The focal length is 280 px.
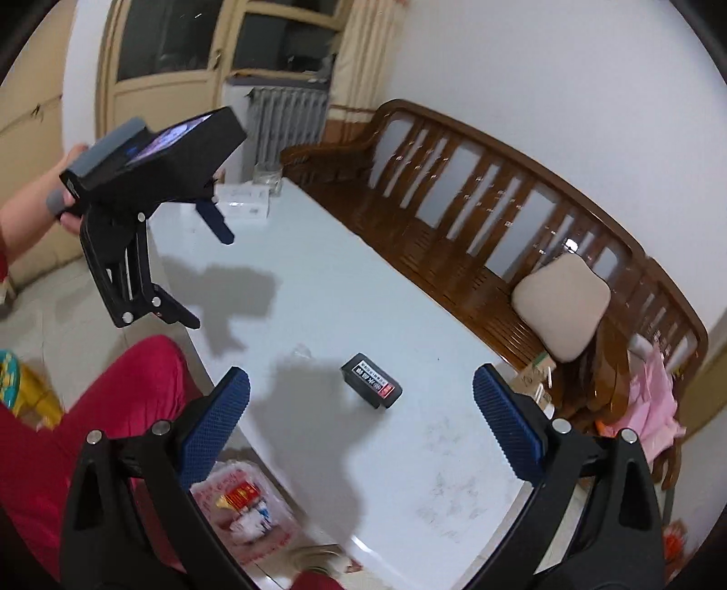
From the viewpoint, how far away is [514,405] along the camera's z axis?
0.267 feet

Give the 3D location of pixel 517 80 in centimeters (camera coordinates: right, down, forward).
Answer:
(75.4, -104.0, 92.0)

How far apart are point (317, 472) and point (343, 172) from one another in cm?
156.6

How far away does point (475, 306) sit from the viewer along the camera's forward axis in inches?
41.55

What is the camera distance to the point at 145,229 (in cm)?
14.9

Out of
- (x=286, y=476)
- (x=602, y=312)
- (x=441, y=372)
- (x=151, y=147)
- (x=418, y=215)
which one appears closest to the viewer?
(x=151, y=147)

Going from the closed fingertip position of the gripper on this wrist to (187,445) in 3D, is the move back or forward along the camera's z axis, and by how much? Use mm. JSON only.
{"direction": "back", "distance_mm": 68}

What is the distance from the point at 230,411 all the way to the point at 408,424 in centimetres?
36.1

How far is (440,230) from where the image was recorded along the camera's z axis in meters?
1.40

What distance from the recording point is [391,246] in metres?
1.22

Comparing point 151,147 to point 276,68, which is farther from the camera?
point 276,68

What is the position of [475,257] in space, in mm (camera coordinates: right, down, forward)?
(550, -170, 1304)

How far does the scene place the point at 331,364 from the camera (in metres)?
0.44

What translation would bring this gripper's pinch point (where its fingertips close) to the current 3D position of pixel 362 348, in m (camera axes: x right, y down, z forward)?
(-0.004, 0.062, 0.349)

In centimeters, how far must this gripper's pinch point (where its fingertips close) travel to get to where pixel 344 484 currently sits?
28.1

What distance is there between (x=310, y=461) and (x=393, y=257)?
946 mm

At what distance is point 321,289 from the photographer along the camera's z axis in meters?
0.56

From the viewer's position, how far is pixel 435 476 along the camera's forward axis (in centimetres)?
33.5

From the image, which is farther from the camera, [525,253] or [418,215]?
[418,215]

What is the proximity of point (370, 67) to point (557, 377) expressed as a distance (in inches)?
68.50

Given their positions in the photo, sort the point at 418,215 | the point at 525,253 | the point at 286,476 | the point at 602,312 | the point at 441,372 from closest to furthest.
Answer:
the point at 286,476, the point at 441,372, the point at 602,312, the point at 525,253, the point at 418,215

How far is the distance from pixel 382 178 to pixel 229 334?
55.28 inches

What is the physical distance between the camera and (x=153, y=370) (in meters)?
0.38

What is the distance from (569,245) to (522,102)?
0.73 metres

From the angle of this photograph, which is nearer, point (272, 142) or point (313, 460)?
point (313, 460)

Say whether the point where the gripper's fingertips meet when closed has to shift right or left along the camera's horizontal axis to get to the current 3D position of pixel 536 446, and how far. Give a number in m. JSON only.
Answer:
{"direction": "right", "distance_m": 0.051}

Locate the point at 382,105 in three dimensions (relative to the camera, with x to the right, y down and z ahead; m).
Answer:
(0.108, -1.094, 1.382)
